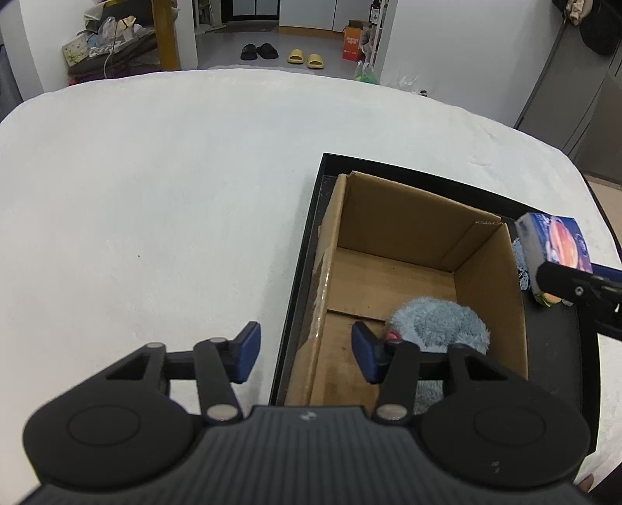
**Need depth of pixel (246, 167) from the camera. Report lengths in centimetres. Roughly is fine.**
35 centimetres

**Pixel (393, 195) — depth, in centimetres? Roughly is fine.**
21 centimetres

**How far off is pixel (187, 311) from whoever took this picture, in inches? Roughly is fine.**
10 inches

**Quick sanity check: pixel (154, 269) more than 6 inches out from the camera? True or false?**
true

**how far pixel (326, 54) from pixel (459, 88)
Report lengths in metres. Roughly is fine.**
0.97 metres

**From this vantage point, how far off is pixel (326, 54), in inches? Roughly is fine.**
65 inches

